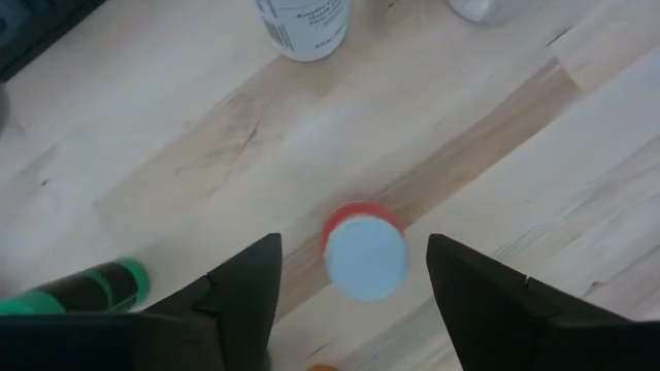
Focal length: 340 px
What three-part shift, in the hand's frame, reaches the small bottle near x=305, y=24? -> Move the gripper 2.3 cm left, 7.5 cm up and 7.9 cm forward.
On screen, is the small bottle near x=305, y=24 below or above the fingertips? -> In the image, the small bottle near x=305, y=24 is above the fingertips.
